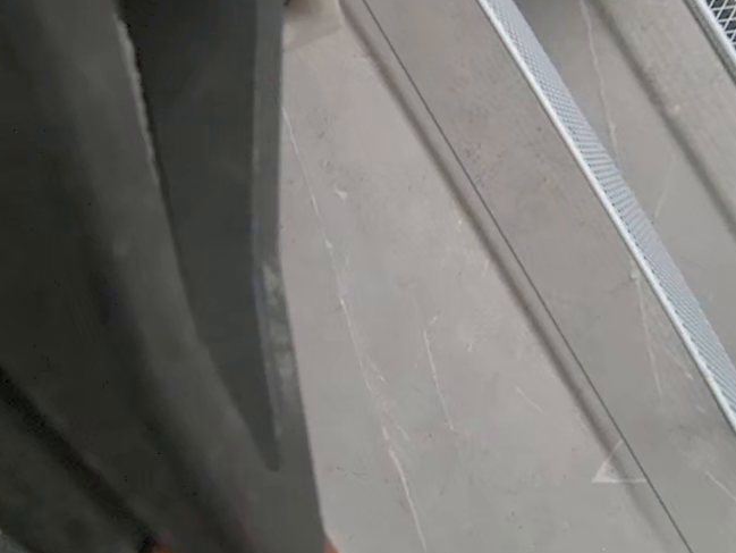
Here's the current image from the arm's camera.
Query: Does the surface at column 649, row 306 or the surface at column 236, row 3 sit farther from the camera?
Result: surface at column 649, row 306
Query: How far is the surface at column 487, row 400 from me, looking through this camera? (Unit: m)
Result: 0.541
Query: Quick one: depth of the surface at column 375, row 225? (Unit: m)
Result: 0.557
